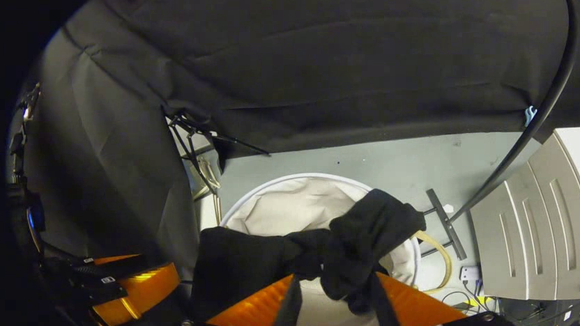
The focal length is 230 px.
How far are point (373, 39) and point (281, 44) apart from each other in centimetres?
28.0

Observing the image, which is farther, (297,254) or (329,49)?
(329,49)

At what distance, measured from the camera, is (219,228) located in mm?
378

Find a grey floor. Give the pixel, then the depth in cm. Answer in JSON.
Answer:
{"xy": [384, 164], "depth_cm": 91.0}

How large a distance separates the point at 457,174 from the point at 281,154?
856 mm

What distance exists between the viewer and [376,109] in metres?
0.818

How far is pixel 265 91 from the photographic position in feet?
2.586

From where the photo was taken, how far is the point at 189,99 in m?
0.828

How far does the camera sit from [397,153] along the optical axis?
3.008 ft

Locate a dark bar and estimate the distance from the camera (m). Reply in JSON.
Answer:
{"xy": [441, 213], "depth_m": 0.712}

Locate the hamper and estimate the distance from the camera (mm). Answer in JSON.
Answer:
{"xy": [293, 207], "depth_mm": 484}

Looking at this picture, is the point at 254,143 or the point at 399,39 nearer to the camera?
the point at 399,39

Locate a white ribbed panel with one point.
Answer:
(530,227)

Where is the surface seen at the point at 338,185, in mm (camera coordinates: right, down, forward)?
(89, 47, 399)

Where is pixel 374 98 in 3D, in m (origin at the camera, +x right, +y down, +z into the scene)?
(0.313, -0.287, 0.771)

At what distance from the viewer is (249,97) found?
32.20 inches

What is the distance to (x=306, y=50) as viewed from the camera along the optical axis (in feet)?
2.027

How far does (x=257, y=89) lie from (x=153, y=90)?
44.5 centimetres

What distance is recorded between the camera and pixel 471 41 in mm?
437

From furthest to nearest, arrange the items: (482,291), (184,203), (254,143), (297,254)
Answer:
(254,143) > (184,203) > (482,291) > (297,254)

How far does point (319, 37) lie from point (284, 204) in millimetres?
549
